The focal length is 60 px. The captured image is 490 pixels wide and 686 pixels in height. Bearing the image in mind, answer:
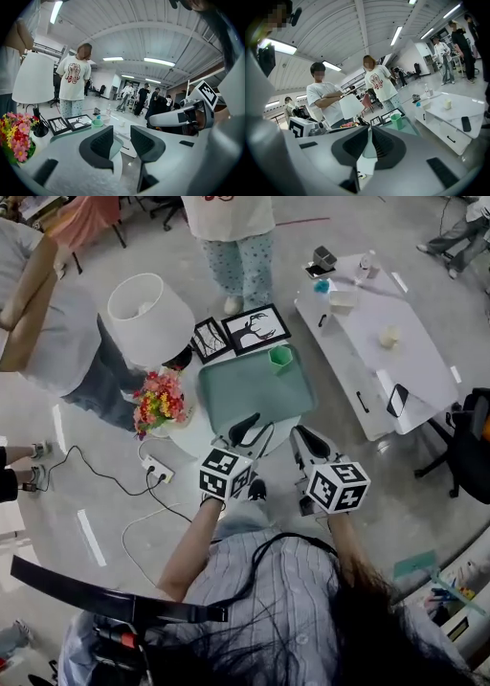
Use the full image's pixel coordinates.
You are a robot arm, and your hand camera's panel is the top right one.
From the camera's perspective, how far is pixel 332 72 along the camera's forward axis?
8.825 feet

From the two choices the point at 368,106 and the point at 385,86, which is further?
the point at 368,106

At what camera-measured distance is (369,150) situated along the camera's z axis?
28.3cm

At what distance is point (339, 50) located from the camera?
5.615 ft

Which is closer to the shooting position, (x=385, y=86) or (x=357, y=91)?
(x=385, y=86)

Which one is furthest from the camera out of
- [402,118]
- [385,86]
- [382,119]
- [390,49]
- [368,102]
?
[390,49]

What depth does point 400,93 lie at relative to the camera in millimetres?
2802

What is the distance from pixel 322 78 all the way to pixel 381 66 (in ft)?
3.07

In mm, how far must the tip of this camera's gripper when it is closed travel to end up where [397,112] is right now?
478

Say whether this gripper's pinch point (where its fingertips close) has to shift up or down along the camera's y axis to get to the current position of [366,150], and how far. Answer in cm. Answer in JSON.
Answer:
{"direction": "down", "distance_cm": 27.4}

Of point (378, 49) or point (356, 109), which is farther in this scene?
point (378, 49)

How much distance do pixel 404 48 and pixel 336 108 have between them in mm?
5379

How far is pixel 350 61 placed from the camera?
2712 millimetres

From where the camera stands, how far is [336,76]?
3279 millimetres

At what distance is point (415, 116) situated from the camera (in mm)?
904

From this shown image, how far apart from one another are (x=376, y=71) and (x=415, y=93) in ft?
6.71

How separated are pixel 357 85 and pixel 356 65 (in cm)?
132.5

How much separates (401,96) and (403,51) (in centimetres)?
376.2

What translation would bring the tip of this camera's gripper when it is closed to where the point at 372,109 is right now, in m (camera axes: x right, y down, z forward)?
(0.213, 0.525, 2.707)

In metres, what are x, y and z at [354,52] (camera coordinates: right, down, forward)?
(-0.660, -2.071, 2.180)

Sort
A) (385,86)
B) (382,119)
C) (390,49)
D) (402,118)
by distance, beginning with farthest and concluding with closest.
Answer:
(390,49)
(385,86)
(382,119)
(402,118)

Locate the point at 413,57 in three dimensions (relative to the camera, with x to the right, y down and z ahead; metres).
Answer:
(3.076, -2.804, 2.937)

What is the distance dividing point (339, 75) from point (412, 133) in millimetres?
4172

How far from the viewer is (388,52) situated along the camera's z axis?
3311mm

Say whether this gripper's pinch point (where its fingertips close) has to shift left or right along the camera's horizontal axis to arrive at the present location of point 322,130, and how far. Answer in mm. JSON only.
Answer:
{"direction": "left", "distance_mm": 133}

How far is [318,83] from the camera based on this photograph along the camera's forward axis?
599mm

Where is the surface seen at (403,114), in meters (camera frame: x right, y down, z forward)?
(0.280, 0.134, 0.416)
